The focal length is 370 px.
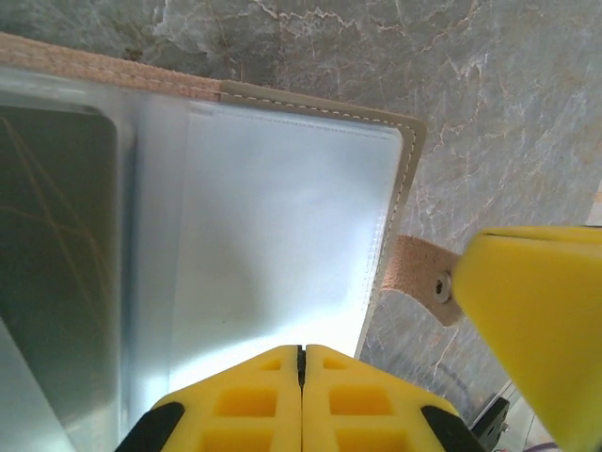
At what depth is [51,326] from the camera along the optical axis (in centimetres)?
7.7

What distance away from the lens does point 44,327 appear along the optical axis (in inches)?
2.98

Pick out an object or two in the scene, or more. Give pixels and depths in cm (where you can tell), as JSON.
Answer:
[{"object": "tan snap strap", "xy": [428, 281]}, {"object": "card holder", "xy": [282, 226], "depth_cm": 9.8}, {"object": "dark card", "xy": [56, 235], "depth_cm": 7.2}]

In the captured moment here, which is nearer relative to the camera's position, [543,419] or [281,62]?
[543,419]

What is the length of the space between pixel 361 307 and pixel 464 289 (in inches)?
1.91

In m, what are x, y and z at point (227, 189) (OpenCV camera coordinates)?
(-0.016, -0.009, 0.086)

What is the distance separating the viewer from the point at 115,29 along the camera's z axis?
0.249 ft

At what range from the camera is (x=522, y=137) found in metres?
0.234

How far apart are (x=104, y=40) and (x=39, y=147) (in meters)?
0.027

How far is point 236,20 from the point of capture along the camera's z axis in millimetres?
92

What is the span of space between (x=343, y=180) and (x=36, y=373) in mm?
85

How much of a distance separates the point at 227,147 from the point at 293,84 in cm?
3.8

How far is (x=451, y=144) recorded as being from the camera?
17.9 cm

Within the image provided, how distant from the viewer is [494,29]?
0.173 metres

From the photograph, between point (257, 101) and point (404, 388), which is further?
point (257, 101)

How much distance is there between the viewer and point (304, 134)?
9.2 centimetres

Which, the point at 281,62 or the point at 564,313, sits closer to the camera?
the point at 564,313

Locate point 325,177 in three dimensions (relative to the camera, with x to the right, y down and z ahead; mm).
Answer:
(8, -13, 100)
